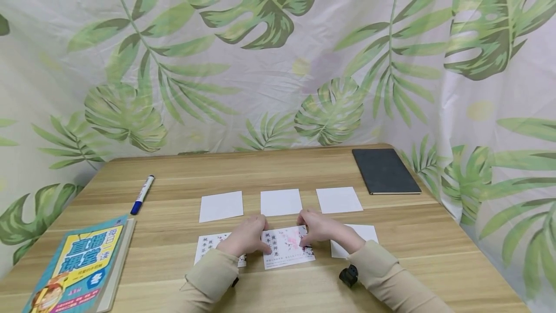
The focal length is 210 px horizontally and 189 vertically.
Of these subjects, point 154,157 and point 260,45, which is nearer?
point 260,45

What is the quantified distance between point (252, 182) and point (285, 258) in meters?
0.255

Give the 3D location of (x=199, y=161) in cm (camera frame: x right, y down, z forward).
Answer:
(-29.5, 1.6, 70.8)

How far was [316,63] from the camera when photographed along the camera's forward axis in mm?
582

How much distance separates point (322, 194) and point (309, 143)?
0.785 feet

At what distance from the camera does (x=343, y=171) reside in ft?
2.183

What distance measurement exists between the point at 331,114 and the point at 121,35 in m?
0.590

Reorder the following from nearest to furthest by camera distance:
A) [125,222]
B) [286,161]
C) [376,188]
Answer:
[125,222], [376,188], [286,161]

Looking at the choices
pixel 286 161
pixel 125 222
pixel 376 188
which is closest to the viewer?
pixel 125 222

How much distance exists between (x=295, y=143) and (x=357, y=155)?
0.221 m

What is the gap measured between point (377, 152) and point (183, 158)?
67.5 centimetres

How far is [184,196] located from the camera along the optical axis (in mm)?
593

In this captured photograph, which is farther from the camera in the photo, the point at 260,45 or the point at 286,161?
the point at 286,161

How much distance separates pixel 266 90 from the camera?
0.622m

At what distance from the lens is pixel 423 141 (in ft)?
2.148

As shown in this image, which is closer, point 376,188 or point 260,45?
point 260,45

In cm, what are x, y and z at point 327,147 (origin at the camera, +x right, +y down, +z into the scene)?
(14.4, -3.6, 77.7)

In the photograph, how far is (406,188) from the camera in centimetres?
60.7

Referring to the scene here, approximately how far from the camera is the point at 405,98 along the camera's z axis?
2.143ft

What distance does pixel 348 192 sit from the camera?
60.3 cm

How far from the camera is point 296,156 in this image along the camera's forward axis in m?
0.732

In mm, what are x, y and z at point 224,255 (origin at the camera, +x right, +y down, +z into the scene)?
(-106, 183, 350)

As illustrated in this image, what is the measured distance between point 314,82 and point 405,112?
321mm
